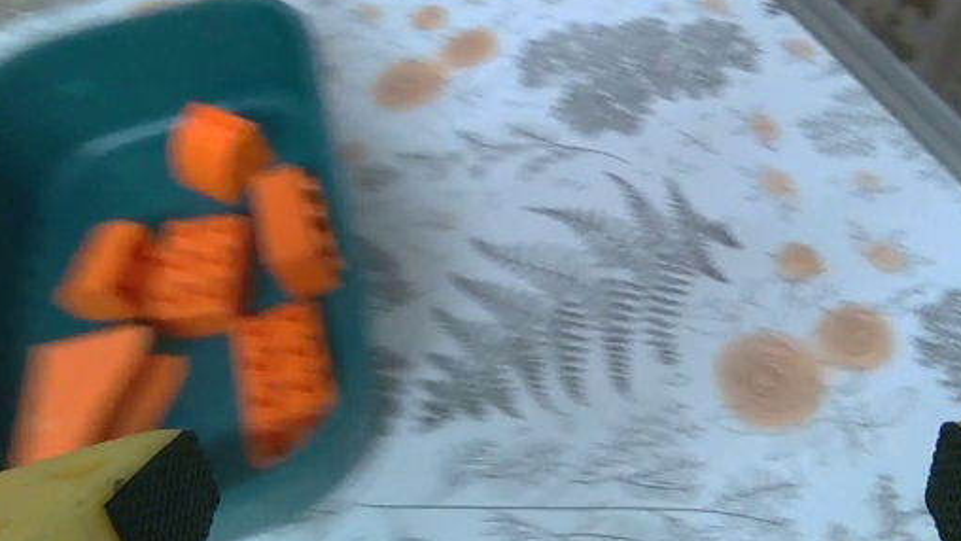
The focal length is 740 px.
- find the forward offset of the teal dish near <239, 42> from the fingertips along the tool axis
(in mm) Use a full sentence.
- Only counting the approach direction, the teal dish near <239, 42> is forward of the fingertip plane by 286 millimetres.
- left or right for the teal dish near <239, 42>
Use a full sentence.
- Compared with the jaws, the teal dish near <239, 42> is off to the left.
